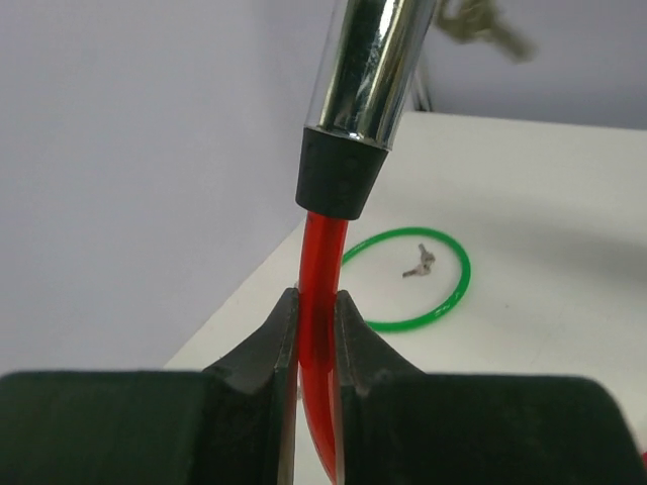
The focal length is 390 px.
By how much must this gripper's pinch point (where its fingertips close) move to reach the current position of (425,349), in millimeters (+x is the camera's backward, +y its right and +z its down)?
(-341, 128, 108)

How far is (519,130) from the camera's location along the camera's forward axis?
0.692 meters

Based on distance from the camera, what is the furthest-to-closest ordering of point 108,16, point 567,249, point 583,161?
point 583,161, point 567,249, point 108,16

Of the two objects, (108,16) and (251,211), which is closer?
(108,16)

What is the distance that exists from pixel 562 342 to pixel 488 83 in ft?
1.763

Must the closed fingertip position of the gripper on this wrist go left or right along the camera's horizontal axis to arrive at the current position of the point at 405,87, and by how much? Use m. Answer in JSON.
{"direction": "right", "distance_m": 0.024}

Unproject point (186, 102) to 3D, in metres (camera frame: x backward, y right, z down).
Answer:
(-0.541, -0.193, -0.202)

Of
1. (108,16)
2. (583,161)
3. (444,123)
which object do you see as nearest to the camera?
(108,16)

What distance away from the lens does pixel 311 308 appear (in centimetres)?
12.2

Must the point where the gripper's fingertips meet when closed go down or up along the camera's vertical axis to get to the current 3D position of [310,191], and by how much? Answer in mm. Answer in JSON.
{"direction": "up", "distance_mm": 33}

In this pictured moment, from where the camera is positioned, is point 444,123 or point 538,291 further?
point 444,123

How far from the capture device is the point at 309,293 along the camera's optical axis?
12.0 centimetres

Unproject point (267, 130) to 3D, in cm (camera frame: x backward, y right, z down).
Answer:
(-64.4, -9.6, -19.2)

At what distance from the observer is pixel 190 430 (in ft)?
0.115

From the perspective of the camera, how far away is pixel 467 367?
0.453 m

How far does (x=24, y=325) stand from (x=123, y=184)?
21.6 centimetres

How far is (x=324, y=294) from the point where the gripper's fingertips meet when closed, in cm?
3.0

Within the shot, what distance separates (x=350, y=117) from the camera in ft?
0.306

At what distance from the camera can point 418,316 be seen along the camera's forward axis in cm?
52.3

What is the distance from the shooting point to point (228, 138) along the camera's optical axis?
23.67 inches

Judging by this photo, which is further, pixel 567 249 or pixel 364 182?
pixel 567 249

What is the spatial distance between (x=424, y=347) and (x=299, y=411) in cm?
17.9

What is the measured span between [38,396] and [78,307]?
1.924 ft

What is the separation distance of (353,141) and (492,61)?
2.502ft

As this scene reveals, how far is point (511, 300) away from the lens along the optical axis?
0.488m

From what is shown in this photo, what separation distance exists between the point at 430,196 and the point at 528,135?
8.01 inches

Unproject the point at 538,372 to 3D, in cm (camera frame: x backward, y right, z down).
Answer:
(-42.1, 22.9, 13.4)
